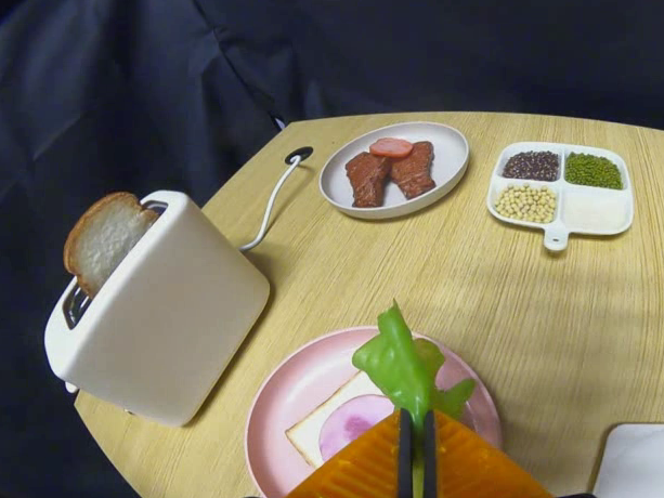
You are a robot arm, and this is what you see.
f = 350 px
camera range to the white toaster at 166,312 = 11 inches
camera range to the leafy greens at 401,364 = 6 inches
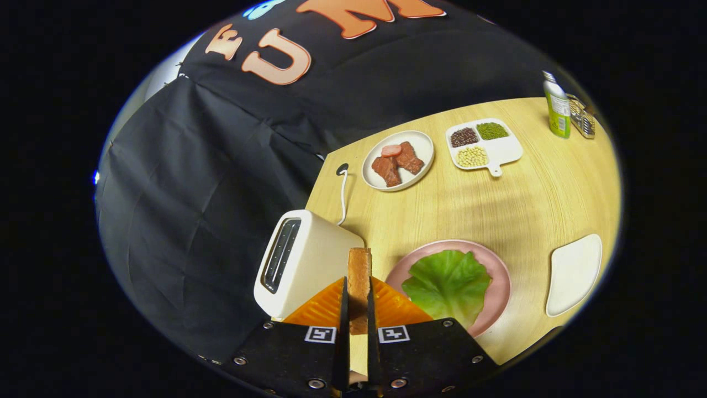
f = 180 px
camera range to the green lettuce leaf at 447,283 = 9 inches
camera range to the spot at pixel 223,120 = 27 inches
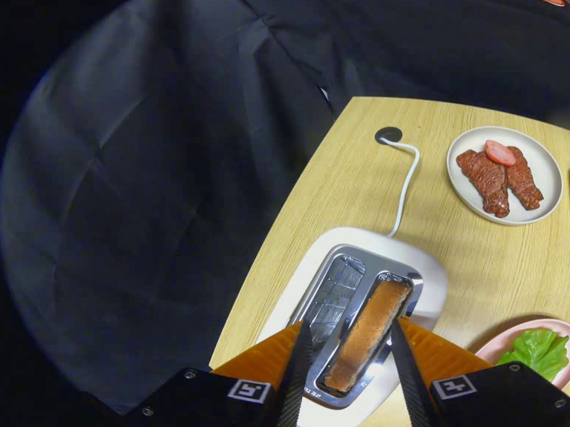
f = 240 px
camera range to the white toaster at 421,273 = 6 inches
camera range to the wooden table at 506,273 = 9 inches
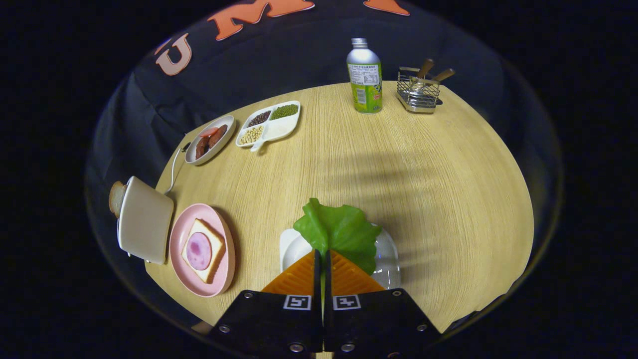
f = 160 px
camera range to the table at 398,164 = 9 inches
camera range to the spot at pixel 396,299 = 2 inches
